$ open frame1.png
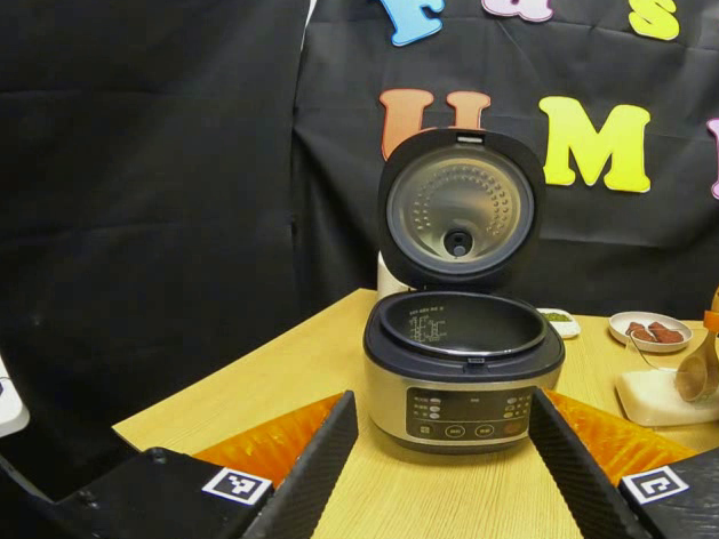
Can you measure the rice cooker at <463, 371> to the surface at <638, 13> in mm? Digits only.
1255
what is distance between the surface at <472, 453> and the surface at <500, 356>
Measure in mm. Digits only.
139
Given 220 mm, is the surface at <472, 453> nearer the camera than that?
no
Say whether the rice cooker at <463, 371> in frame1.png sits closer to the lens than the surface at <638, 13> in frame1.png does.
yes
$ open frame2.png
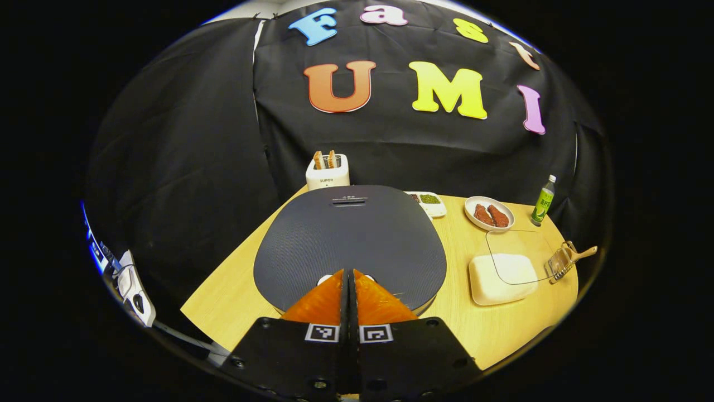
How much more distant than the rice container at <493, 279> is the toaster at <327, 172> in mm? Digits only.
218
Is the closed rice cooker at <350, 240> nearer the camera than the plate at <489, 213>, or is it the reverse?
closed rice cooker
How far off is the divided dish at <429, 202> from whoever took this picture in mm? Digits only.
570
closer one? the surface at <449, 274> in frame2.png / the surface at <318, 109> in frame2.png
surface at <449, 274> in frame2.png
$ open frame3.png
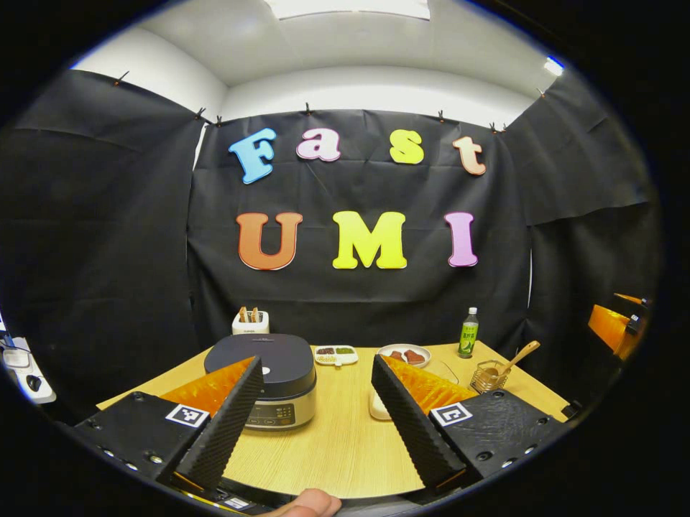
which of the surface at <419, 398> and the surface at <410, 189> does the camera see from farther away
surface at <410, 189>
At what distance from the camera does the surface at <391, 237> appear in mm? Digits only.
1041
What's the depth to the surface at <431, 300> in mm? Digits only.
1012
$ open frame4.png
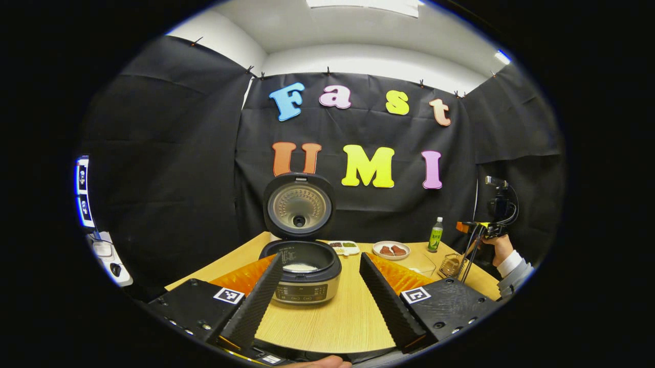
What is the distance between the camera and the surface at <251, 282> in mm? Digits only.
87
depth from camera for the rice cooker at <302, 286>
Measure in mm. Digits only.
288
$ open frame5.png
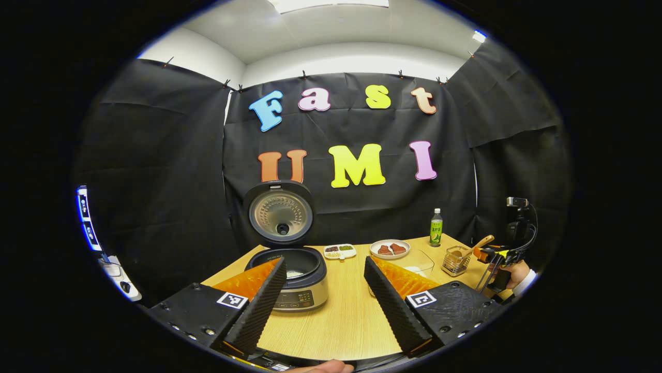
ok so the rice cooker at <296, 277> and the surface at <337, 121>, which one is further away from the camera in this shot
surface at <337, 121>
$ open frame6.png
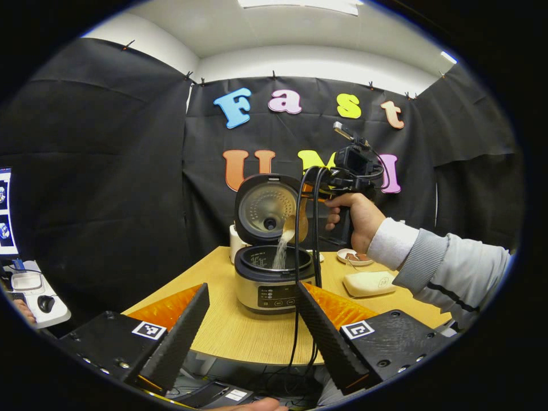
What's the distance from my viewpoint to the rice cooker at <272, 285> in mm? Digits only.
351
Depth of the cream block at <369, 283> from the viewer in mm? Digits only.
450
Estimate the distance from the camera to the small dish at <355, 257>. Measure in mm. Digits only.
789
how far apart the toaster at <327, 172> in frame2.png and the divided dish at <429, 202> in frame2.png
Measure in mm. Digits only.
357
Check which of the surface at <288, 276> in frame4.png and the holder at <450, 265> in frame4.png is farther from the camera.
holder at <450, 265> in frame4.png
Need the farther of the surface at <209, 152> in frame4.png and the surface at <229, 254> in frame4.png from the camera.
surface at <209, 152> in frame4.png
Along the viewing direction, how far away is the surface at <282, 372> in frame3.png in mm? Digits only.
317
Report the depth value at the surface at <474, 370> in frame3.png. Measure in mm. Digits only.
581
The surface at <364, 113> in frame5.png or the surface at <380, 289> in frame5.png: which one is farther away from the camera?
surface at <364, 113> in frame5.png
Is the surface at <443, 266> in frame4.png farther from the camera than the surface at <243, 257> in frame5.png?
no
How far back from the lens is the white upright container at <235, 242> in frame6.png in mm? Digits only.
710
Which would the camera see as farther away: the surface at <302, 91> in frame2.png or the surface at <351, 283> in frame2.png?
surface at <302, 91> in frame2.png
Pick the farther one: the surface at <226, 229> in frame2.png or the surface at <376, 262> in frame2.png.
surface at <226, 229> in frame2.png
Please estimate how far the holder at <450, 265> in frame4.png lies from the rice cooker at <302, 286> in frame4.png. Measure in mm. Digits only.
518
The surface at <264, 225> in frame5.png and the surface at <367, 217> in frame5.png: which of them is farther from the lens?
surface at <367, 217> in frame5.png
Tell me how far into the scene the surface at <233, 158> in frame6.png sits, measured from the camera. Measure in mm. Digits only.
1039
